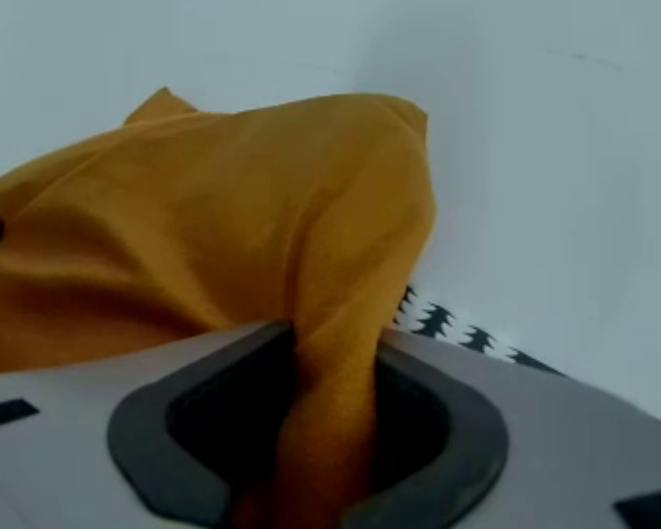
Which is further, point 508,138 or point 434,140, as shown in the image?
point 434,140

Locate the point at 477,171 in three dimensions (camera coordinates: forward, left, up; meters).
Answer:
(0.341, -0.188, 0.109)

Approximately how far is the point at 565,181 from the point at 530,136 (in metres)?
0.066

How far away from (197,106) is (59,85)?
88.0cm

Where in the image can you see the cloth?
[314, 459]

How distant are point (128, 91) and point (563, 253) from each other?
152.1cm

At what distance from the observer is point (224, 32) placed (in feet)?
1.754

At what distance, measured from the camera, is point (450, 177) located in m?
0.366

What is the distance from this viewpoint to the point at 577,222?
0.288 metres

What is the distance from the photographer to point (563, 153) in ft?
0.886

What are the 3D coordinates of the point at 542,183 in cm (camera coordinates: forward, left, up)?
(29.7, -24.9, 8.0)

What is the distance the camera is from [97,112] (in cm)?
102.4

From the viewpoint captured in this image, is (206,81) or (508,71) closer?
(508,71)

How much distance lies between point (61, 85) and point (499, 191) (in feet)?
5.287

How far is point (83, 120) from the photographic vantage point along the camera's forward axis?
99.8cm

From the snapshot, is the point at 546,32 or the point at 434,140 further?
the point at 434,140

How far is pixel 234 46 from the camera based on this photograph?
0.529 metres

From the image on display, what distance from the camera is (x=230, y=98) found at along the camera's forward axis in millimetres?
594
